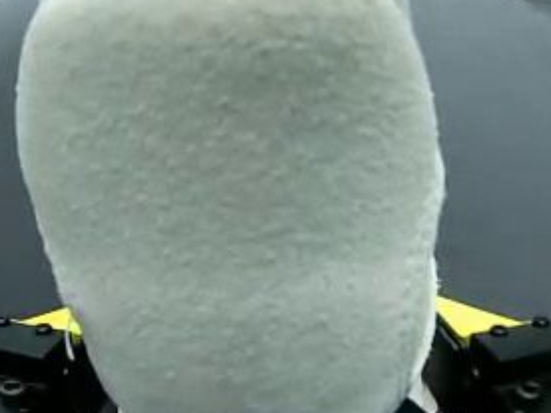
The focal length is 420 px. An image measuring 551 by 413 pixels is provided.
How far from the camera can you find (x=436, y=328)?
0.308 feet

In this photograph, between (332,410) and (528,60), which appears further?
(528,60)

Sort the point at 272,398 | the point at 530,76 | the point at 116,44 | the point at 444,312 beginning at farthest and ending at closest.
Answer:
the point at 530,76 > the point at 444,312 > the point at 272,398 > the point at 116,44

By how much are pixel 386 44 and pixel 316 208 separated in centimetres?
2.4

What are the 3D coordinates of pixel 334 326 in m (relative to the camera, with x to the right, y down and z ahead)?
(0.009, 0.019, 0.064)

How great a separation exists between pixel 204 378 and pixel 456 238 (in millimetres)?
133

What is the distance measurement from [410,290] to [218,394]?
37mm

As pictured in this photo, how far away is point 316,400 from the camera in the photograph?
71 mm

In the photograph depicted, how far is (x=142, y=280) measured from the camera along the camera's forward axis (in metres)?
0.060

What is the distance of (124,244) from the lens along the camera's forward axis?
59mm

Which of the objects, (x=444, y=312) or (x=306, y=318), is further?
(x=444, y=312)

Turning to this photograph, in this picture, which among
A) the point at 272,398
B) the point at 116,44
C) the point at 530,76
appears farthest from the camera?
the point at 530,76

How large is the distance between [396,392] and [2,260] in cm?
17.2

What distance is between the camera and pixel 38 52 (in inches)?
1.92

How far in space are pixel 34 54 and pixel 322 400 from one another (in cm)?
7.4

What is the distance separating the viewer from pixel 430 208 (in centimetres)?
6.3

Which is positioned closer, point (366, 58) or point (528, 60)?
point (366, 58)

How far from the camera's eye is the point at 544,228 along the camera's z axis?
0.164 metres

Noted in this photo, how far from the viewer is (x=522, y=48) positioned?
27.8 centimetres

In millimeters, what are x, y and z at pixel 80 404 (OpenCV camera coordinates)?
(-45, 48, 83)

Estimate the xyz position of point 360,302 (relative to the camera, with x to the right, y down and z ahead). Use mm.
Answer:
(13, 15, 63)

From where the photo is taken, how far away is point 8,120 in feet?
0.784
